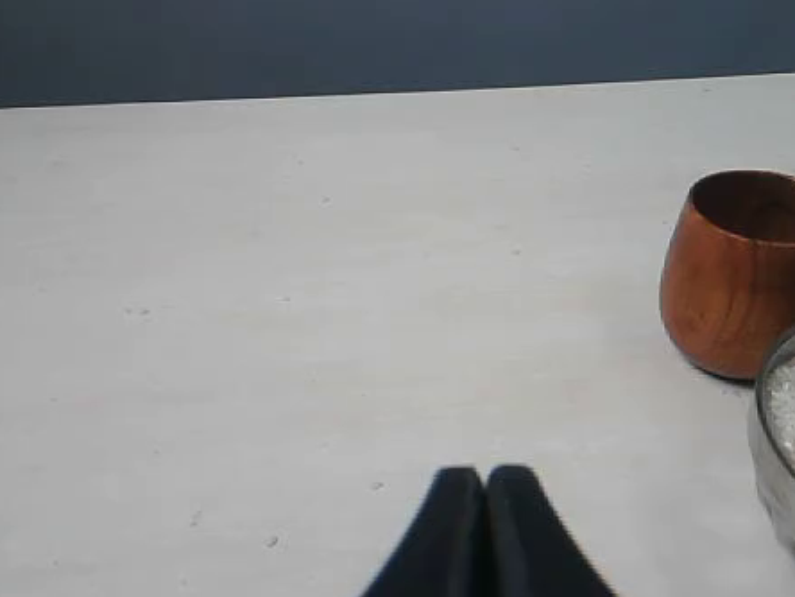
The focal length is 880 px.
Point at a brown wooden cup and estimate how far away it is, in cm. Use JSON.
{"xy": [756, 250], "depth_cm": 35.2}
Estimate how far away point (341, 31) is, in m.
0.92
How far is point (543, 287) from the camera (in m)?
0.46
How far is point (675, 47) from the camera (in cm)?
98.0
